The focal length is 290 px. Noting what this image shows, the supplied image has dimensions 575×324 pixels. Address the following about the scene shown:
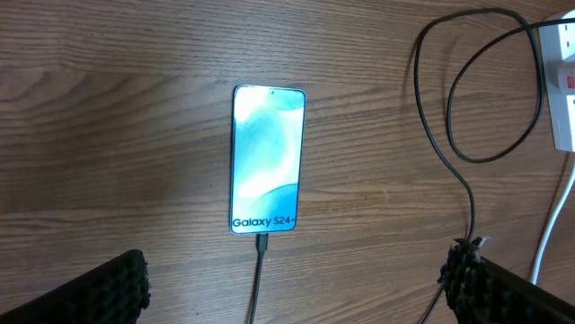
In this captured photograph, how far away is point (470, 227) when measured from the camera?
44.3 centimetres

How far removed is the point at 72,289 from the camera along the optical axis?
68mm

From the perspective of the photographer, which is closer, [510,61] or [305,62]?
[305,62]

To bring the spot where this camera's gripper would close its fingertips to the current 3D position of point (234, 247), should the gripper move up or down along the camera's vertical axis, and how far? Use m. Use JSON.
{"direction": "down", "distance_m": 0.061}

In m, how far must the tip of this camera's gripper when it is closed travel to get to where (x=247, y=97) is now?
0.22

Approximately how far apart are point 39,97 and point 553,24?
59.3cm

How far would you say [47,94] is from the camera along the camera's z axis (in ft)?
0.81

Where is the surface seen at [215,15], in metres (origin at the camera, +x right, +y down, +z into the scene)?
(-0.069, -0.138, 0.274)

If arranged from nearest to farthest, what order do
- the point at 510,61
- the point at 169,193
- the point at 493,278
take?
the point at 493,278, the point at 169,193, the point at 510,61

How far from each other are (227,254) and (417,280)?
0.946 feet

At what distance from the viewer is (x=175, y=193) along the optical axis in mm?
296

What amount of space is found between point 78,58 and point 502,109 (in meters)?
0.51

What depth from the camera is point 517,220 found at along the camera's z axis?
1.556ft

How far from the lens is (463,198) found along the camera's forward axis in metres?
0.42

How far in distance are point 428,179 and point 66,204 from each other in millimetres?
417

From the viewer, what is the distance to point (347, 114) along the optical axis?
1.111 ft

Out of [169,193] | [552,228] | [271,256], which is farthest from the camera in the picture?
[552,228]

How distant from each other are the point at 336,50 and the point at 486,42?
22.1cm

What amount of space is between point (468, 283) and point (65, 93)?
0.31 metres

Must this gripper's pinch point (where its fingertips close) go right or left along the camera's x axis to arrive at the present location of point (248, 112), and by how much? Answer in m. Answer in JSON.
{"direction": "left", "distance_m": 0.039}

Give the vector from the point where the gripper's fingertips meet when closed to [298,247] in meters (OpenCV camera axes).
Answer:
(0.014, 0.069, 0.260)

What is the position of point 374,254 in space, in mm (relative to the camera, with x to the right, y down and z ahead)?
(116, 124, 395)

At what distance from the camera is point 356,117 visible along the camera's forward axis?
0.34 m

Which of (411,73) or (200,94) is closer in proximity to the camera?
(200,94)

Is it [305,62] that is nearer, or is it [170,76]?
[170,76]

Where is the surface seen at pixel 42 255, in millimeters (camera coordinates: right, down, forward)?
(-229, 86, 270)

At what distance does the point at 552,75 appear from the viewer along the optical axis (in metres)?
0.41
